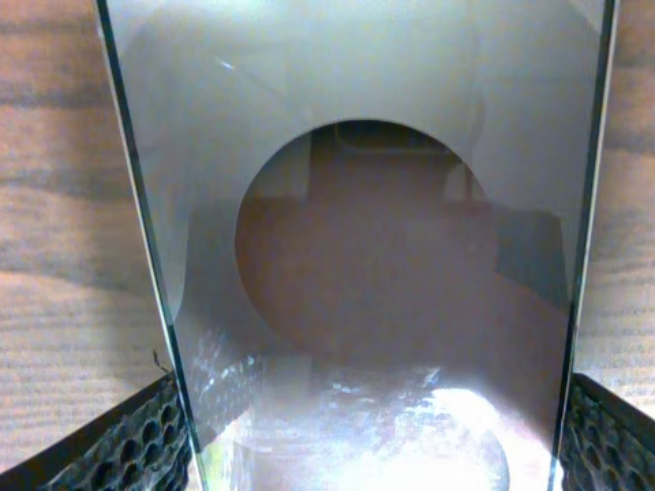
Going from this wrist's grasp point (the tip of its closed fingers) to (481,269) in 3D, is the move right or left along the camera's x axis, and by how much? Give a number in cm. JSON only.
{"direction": "right", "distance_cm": 2.2}

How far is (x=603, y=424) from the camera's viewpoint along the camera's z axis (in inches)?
2.96

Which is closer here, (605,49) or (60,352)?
(605,49)

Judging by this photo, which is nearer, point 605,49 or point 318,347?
point 605,49

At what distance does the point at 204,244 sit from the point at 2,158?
0.04 metres

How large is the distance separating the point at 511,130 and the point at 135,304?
0.08 meters

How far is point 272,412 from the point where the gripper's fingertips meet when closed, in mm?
20

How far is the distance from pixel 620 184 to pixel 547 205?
0.046ft

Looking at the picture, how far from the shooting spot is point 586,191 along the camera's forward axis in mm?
79

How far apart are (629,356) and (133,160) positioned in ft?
0.36

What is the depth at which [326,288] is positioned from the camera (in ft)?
0.29

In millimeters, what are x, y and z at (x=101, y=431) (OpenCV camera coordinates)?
(-35, 29, 72)

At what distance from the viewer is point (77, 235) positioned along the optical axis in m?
0.09

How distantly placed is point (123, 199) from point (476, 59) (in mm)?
69

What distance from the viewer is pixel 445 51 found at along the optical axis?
0.07 meters

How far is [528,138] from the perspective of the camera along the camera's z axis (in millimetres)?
76

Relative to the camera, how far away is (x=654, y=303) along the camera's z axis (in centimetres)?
8.6

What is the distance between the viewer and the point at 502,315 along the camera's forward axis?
8.7 centimetres

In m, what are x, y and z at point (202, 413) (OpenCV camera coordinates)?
(-0.027, 0.037, 0.099)

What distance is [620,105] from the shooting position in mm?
74

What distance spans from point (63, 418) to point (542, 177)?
0.377ft

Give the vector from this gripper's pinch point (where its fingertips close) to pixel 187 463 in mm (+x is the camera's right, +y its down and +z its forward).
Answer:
(-38, 14, 5)

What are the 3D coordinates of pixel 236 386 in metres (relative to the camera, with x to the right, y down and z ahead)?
(-0.019, 0.030, 0.096)
